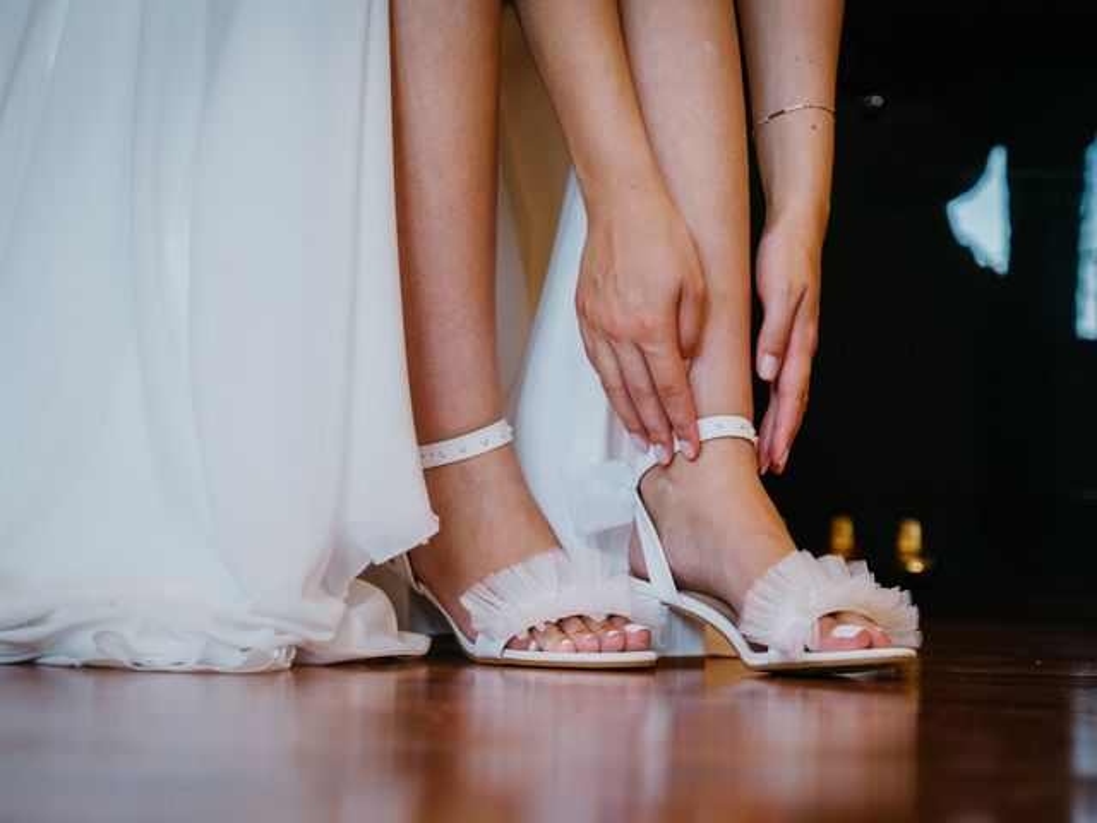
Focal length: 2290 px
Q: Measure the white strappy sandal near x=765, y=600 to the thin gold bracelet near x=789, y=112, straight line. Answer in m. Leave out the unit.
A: 0.39
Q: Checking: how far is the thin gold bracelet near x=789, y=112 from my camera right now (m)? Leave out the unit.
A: 1.60
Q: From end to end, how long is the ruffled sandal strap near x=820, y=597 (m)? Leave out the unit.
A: 0.10
